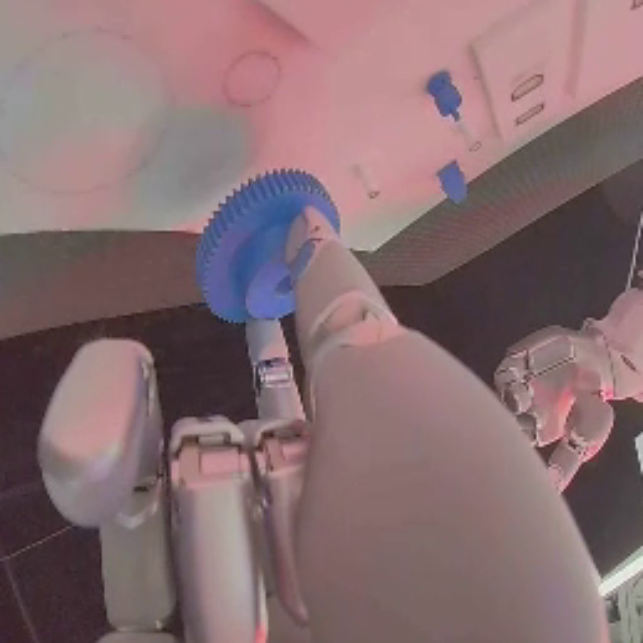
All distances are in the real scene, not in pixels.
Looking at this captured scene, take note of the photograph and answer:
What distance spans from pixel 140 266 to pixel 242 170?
0.082m

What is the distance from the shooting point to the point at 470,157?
10.29 inches

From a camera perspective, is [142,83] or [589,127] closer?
[142,83]

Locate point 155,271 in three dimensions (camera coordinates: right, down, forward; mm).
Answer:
(-109, -28, 207)

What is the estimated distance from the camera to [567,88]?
7.47 inches

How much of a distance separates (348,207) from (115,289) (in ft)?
0.572

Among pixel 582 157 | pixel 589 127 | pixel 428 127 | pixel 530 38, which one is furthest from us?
pixel 582 157

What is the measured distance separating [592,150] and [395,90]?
1.181ft

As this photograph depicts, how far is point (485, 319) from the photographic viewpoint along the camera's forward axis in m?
0.853

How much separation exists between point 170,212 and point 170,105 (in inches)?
2.39

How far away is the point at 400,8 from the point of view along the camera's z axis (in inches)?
4.43

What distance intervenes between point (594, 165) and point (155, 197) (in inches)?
22.23

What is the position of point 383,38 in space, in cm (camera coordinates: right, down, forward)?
(2.4, -9.8, 12.6)

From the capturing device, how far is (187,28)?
91mm

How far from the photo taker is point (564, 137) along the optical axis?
0.276 m

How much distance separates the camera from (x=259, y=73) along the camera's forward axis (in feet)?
0.396

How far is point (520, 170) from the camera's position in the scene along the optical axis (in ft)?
1.059

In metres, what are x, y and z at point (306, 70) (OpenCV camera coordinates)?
(-0.008, -0.085, 0.129)

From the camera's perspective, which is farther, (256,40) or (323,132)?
(323,132)

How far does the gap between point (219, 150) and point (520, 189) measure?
396 millimetres

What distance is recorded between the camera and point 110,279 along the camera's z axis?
186mm

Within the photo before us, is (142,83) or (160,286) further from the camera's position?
(160,286)

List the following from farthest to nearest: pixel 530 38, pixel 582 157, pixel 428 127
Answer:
pixel 582 157, pixel 428 127, pixel 530 38
